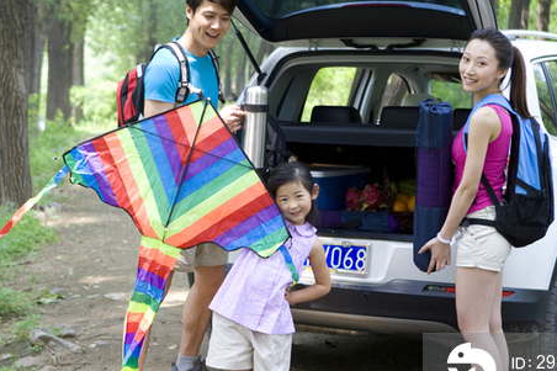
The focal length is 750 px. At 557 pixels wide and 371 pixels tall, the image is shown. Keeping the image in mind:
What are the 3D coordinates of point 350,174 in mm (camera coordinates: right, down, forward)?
(435, -67, 4591)

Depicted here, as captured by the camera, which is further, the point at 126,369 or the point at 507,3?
the point at 507,3

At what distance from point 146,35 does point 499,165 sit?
2885cm

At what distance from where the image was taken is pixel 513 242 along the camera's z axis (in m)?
3.36

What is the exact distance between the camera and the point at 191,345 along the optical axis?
413 centimetres

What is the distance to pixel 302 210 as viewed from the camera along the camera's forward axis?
3296 mm

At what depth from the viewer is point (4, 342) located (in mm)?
5202

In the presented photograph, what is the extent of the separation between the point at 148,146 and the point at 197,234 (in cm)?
45

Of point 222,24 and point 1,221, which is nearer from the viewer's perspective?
point 222,24

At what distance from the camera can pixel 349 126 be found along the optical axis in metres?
4.43

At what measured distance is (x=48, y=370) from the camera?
470 cm

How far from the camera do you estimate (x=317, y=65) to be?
505 centimetres

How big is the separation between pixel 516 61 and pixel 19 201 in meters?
8.01

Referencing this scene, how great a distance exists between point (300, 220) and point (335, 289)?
0.58 m

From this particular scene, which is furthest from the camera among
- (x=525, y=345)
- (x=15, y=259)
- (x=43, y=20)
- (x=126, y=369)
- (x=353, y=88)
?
(x=43, y=20)

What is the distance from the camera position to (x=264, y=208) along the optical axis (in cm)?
317

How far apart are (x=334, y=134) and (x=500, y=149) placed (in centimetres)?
114

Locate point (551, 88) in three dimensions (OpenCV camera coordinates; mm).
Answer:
(1449, -519, 4105)

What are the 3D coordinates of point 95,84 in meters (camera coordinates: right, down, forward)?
(-8.85, -4.89, 35.81)

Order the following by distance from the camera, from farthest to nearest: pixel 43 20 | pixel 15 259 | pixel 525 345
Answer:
pixel 43 20
pixel 15 259
pixel 525 345

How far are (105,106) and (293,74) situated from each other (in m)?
27.8

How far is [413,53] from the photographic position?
4.55 meters

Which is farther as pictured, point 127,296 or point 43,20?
point 43,20
